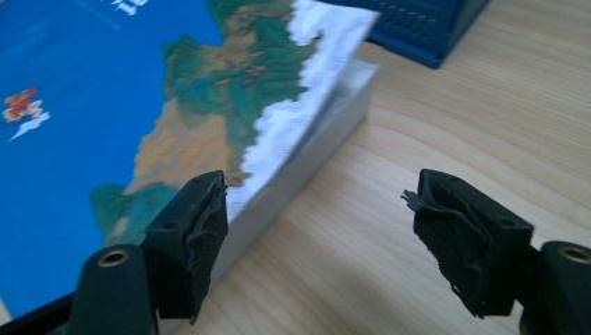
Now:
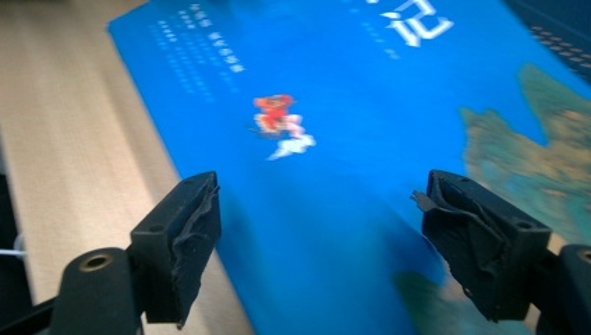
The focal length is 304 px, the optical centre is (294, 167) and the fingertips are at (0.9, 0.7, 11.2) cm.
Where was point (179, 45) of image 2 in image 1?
out of view
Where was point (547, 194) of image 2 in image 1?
[218, 85]
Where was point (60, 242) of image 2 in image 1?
out of view
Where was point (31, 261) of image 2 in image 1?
out of view
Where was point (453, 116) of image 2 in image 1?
[156, 54]
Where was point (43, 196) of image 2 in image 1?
out of view
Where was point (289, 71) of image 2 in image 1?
[37, 68]
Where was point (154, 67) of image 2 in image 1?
out of view
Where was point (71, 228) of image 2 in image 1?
out of view
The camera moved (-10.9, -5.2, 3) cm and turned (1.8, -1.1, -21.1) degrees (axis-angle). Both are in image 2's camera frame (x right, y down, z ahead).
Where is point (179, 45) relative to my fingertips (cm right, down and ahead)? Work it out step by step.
Same point in image 1: out of view, so can't triangulate
Estimated depth ≈ 14.8 cm
Right of the camera = (x - centre x) * depth / focal length = (179 - 294) * 14.8 / 304 = -5.6 cm
Down from the camera = (y - centre y) * depth / focal length = (45 - 167) * 14.8 / 304 = -5.9 cm
Offset = (right, down, depth) - fingertips = (-5.6, -5.9, 14.8) - (0.9, 0.7, 11.2) = (-6.5, -6.6, 3.6) cm
Is that point where the fingertips would close? no
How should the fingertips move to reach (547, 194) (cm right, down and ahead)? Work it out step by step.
Same point in image 1: (218, 85)
Lens distortion: small
Without the rotation = (218, 85) rotated by (-1.8, 1.1, 21.1) degrees = (257, 75)
Parallax in x = 257 - 547 = -290 px
Pixels from centre = 257 - 294 = -37 px
Depth = (focal length * move right - pixels from centre * move ahead) / parallax = (304 * (-10.9) - (-37) * 3) / (-290) = (-3313.6 - (-111)) / (-290) = -3202.6 / (-290) = 11.0 cm
Right of the camera = (x - centre x) * depth / focal length = (547 - 294) * 11.0 / 304 = 9.2 cm
Down from the camera = (y - centre y) * depth / focal length = (194 - 167) * 11.0 / 304 = 1.0 cm
Offset = (right, down, depth) - fingertips = (9.2, 1.0, 11.0) - (0.9, 0.7, 11.2) = (8.3, 0.3, -0.2) cm
Is that point where the fingertips would close? no
